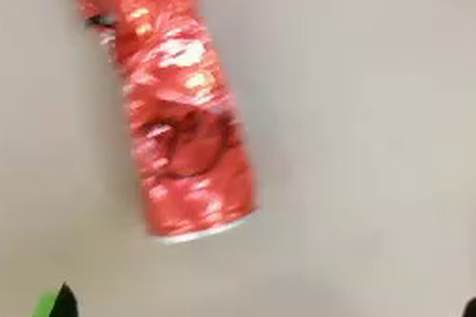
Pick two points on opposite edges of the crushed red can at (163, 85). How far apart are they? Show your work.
Actual span ≈ 4.2 cm
Edge pixels: (123, 97), (220, 70)
Span in pixels = √((220 − 123)² + (97 − 70)²) = 101 px
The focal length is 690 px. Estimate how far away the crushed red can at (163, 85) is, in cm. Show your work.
Depth = focal length × actual span / span in pixels = 690 × 4.2 / 101 = 28.7 cm
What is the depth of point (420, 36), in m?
0.339
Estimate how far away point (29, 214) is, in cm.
32.2
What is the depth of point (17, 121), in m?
0.317
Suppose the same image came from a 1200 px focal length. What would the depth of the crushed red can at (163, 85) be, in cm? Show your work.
Depth = focal length × actual span / span in pixels = 1200 × 4.2 / 101 = 49.9 cm
